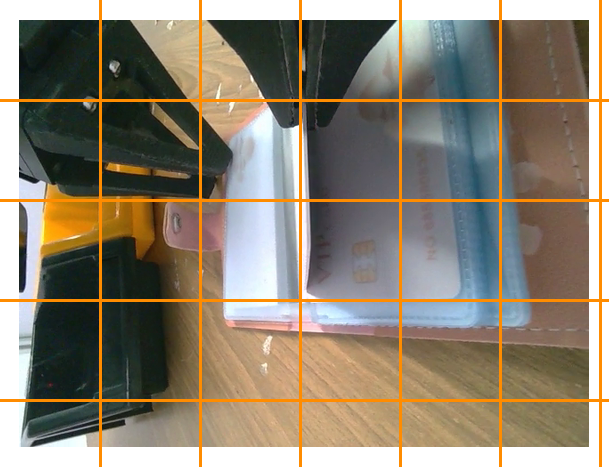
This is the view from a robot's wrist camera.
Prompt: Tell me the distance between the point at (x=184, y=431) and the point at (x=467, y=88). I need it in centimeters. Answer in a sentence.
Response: Between the point at (x=184, y=431) and the point at (x=467, y=88), the distance is 24.3 centimeters.

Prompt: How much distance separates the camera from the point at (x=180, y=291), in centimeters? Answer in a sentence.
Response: The camera sees the point at (x=180, y=291) at a depth of 24.4 centimeters.

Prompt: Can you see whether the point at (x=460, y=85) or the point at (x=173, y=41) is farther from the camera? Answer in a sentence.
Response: As for the point at (x=460, y=85) and the point at (x=173, y=41), the farther away is the point at (x=173, y=41).

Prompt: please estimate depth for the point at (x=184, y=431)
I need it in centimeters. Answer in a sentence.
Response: The camera is separated from the point at (x=184, y=431) by 22.0 centimeters.

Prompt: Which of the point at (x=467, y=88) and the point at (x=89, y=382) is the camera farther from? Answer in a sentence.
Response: Between the point at (x=89, y=382) and the point at (x=467, y=88), the one that lies farther from the camera is the point at (x=89, y=382).

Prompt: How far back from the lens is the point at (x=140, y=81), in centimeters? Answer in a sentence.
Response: In this image, the depth of the point at (x=140, y=81) is roughly 16.3 centimeters.

